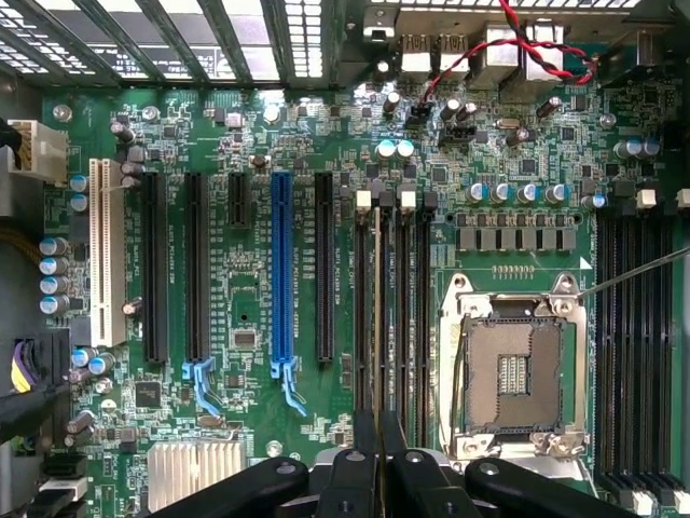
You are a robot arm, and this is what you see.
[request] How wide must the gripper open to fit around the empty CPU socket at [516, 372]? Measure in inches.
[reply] 1.9 inches
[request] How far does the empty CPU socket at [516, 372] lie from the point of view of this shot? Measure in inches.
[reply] 8.5 inches
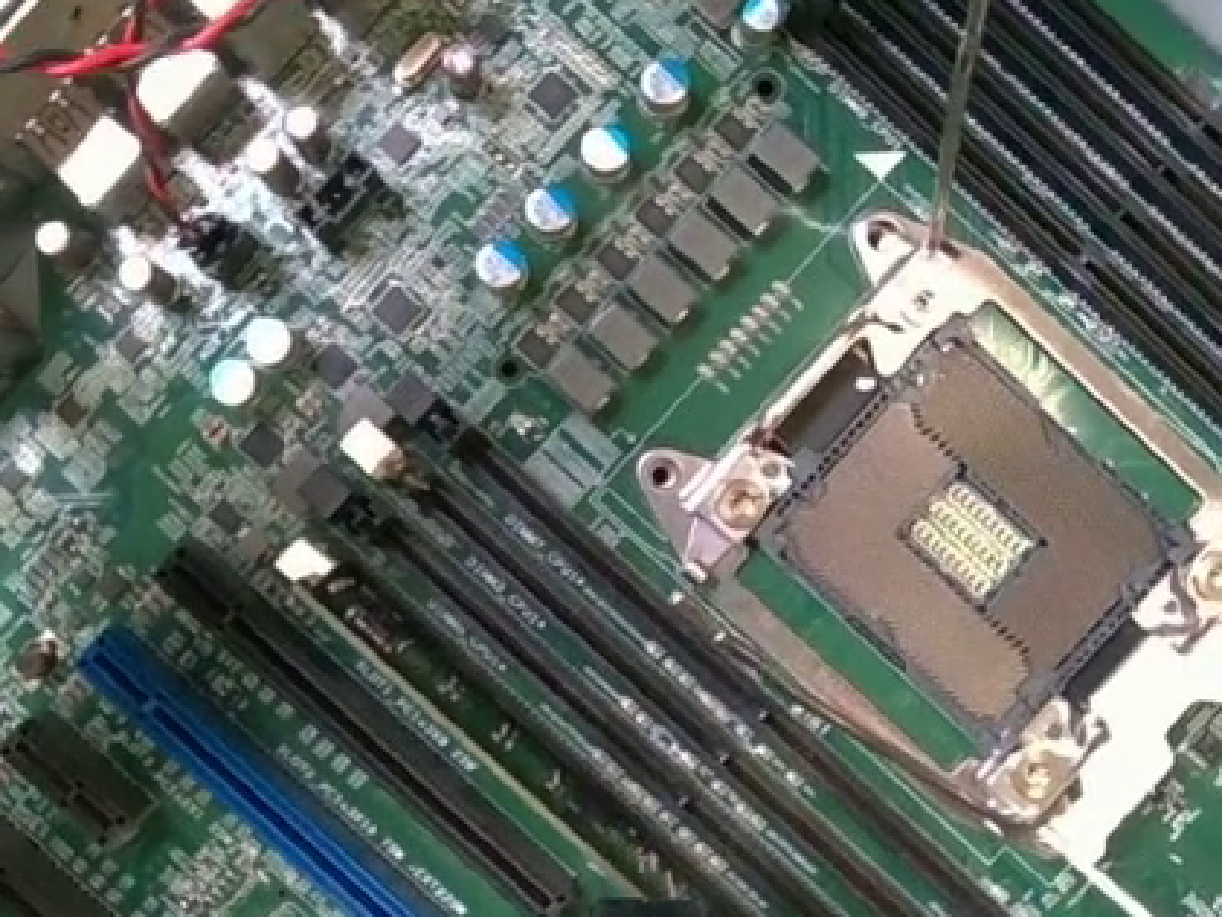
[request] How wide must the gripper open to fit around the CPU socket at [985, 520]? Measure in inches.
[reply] 3.4 inches
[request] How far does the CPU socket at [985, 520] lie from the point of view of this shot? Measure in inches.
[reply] 7.9 inches
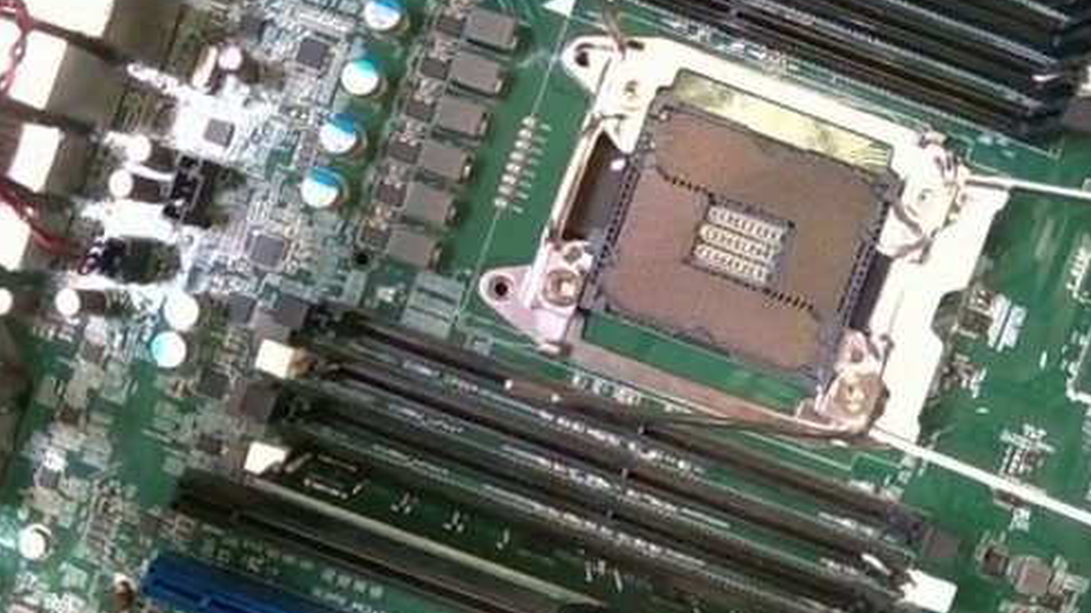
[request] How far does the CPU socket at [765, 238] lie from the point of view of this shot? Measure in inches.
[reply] 7.9 inches
